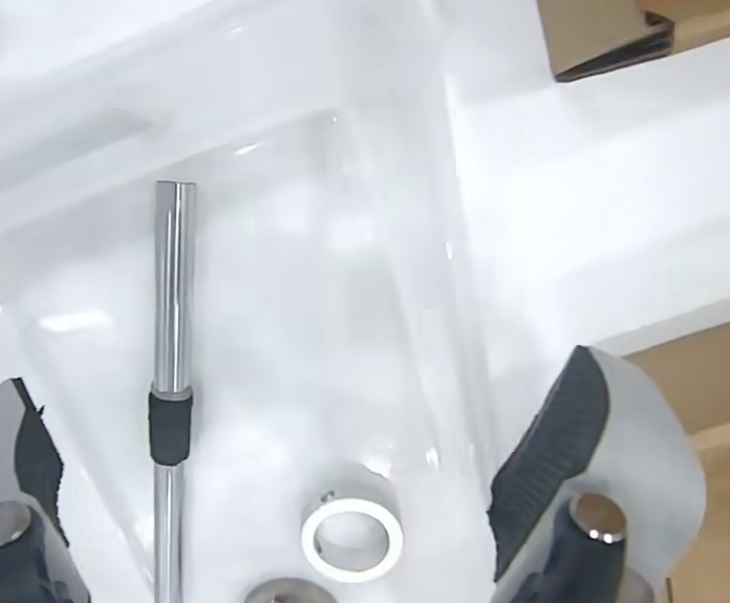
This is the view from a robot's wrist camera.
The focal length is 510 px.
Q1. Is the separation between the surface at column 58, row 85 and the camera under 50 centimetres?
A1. Yep.

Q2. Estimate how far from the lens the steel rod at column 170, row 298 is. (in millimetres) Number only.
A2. 216

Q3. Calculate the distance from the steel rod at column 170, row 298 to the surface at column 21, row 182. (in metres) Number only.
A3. 0.080

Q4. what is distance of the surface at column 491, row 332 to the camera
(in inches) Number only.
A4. 9.0

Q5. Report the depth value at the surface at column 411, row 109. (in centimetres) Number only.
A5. 20.1

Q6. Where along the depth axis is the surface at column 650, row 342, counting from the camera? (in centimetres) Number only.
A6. 23.0

